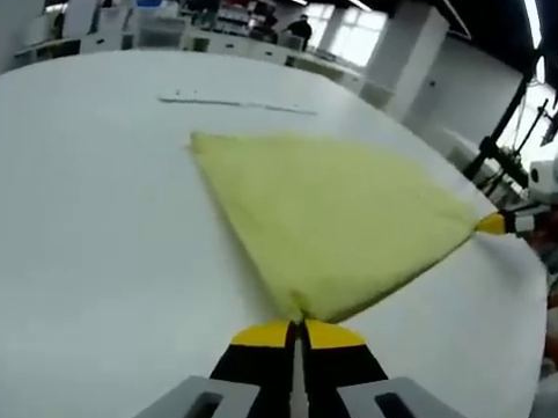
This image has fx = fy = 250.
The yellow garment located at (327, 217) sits 20 centimetres from the camera.
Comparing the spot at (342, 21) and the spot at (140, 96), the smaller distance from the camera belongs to the spot at (140, 96).
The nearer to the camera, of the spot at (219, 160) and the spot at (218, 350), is the spot at (218, 350).
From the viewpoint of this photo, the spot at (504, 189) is 136 centimetres away.
